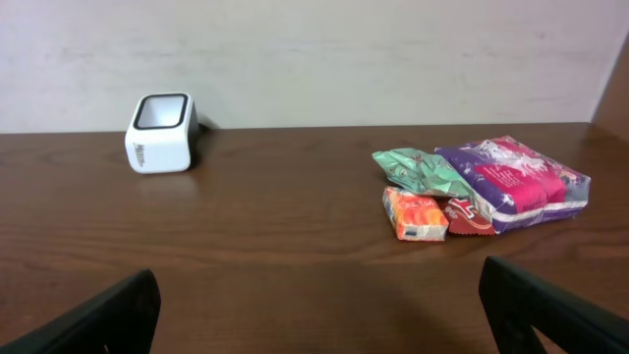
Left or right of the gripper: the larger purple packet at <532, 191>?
right
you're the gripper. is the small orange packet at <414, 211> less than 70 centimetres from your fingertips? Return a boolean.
True
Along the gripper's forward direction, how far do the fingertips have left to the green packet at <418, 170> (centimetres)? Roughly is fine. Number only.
27
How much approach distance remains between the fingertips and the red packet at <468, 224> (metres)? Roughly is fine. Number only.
0.22
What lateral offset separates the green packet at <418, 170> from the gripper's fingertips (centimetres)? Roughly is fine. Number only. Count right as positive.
+12
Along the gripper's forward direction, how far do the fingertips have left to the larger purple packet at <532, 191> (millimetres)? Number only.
226
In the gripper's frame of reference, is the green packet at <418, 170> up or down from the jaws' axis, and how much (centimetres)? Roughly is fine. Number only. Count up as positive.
-8
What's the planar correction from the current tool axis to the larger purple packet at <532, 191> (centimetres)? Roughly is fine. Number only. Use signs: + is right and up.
+23, -8
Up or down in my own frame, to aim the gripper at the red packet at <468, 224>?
down
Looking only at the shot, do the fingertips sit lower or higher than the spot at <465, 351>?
Higher
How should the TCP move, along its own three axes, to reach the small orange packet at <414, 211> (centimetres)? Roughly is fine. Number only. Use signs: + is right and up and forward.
+11, -11, +23
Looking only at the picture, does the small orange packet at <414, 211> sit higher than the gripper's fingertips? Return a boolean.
True
